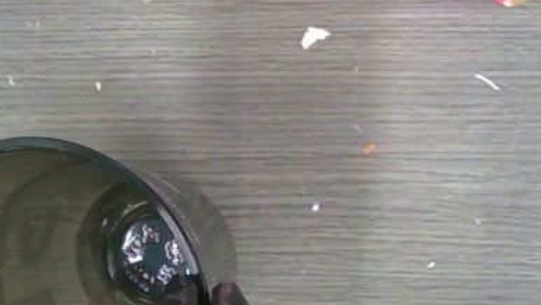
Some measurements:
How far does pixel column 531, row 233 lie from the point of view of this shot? About 23.4 cm.
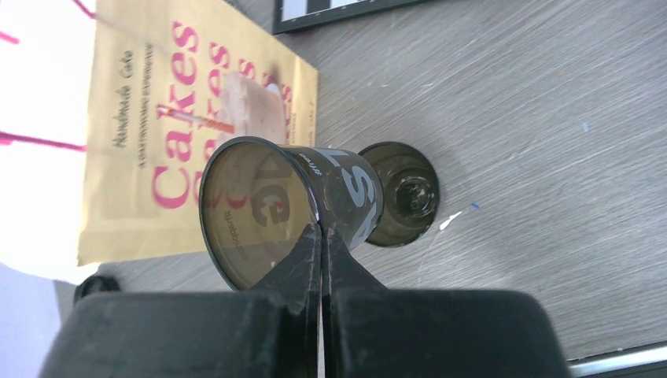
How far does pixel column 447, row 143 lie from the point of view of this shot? About 35.1 cm.
